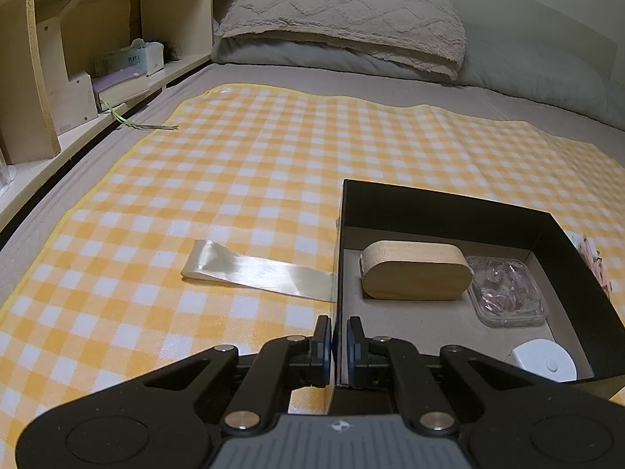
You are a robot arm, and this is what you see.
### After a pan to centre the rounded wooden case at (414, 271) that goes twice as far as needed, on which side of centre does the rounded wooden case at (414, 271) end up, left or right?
left

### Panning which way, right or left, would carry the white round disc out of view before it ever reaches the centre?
left

